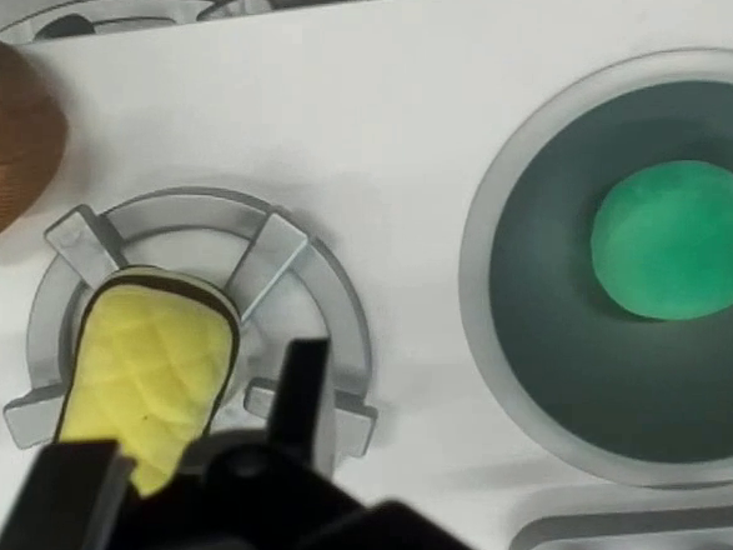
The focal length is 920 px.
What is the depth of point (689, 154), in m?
0.343
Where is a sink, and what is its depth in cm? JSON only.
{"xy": [684, 391], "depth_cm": 36.0}
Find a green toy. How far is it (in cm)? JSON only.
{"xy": [678, 240], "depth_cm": 34.7}
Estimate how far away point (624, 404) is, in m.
0.361
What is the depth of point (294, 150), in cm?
35.3
